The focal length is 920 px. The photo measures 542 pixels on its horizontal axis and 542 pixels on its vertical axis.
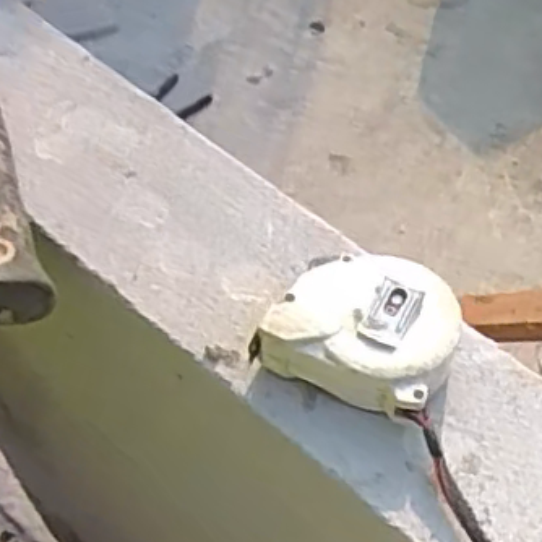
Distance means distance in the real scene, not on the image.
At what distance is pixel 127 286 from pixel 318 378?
0.337ft

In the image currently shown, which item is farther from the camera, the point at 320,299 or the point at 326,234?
the point at 326,234

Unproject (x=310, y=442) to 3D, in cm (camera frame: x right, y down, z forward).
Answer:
(1.6, 6.9, 37.3)

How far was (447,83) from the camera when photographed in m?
1.923

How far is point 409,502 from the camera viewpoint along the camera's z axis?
360 millimetres

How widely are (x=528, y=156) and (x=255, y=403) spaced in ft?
4.821

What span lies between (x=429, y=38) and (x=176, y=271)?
1662mm

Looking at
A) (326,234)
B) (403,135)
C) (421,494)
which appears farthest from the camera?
(403,135)

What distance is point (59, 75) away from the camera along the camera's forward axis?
1.706 ft

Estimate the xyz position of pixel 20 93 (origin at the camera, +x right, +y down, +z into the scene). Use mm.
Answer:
(-127, -91, 507)

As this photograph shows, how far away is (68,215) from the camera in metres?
0.453

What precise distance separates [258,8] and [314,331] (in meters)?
1.744

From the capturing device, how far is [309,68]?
1.910 meters

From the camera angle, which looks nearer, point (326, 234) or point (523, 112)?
point (326, 234)

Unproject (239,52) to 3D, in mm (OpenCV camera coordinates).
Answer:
(-59, -445, 1938)

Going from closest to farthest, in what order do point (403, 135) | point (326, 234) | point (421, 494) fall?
1. point (421, 494)
2. point (326, 234)
3. point (403, 135)

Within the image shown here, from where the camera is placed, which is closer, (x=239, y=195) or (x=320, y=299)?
(x=320, y=299)

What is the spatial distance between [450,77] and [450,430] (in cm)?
165.2

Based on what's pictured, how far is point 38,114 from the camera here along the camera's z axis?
0.497 meters

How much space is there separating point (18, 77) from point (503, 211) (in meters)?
1.247

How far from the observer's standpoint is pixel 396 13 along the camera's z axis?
2063mm

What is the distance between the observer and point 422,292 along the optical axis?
14.93 inches

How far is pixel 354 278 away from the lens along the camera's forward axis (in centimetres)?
39.0
